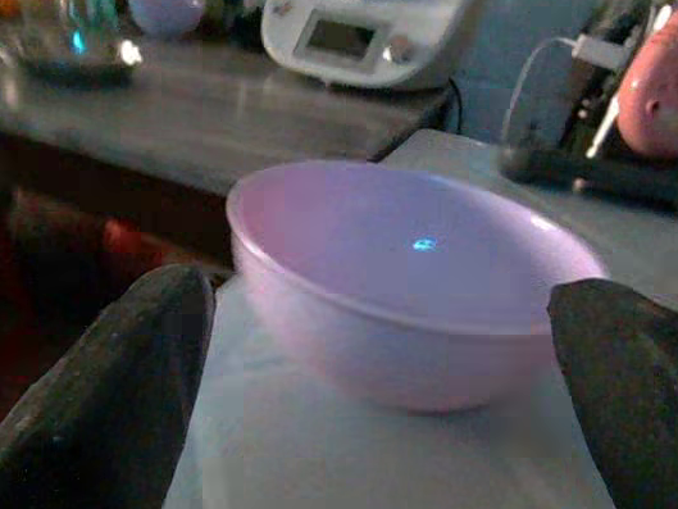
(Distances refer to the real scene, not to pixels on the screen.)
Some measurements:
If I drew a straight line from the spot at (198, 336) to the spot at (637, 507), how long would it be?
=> 2.8in
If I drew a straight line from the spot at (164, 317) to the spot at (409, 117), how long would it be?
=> 22.6in
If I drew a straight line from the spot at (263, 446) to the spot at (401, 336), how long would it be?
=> 2.6in
